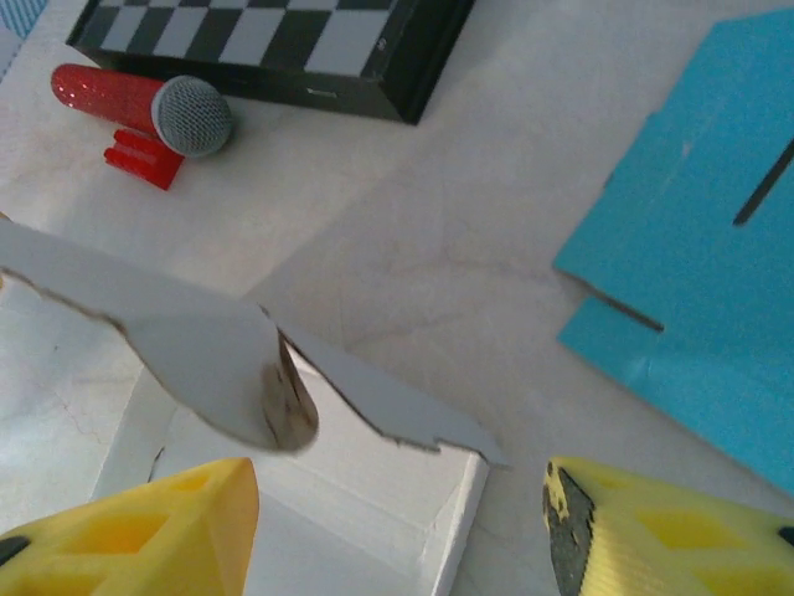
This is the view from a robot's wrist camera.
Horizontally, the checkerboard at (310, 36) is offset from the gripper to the left.
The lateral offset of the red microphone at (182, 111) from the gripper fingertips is 13.7cm to the left.
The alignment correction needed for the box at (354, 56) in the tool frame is 2.2cm to the left and 7.5cm up.
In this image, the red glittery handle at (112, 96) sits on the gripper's left.
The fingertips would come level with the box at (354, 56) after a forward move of 22.1cm.
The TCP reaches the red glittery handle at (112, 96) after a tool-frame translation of 21.6cm to the left, 4.9cm up and 33.0cm forward.
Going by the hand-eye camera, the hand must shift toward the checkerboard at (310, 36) up.
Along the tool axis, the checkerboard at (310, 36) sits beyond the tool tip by 24.9cm.
